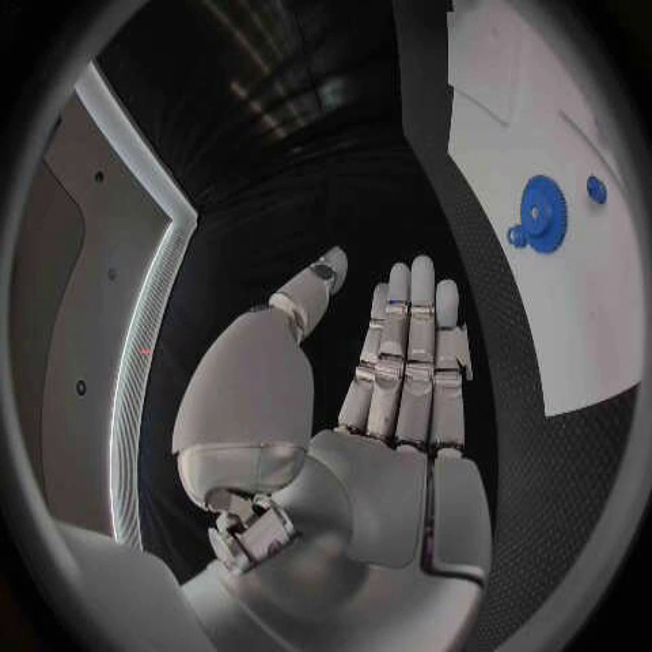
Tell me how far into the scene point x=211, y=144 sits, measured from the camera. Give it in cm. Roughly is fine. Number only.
102

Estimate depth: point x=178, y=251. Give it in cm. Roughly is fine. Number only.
144

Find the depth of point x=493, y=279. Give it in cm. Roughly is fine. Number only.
20

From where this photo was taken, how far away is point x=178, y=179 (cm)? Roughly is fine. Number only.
129

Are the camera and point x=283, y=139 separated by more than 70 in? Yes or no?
No

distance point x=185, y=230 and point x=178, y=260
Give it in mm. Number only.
290

